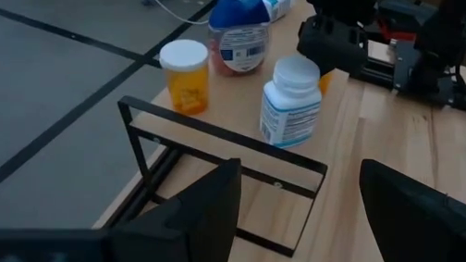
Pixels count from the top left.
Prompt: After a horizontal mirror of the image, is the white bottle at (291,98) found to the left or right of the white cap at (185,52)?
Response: Left

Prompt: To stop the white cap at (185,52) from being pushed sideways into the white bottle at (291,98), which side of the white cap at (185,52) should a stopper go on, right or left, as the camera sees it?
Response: Right

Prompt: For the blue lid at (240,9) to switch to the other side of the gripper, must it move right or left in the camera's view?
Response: Right

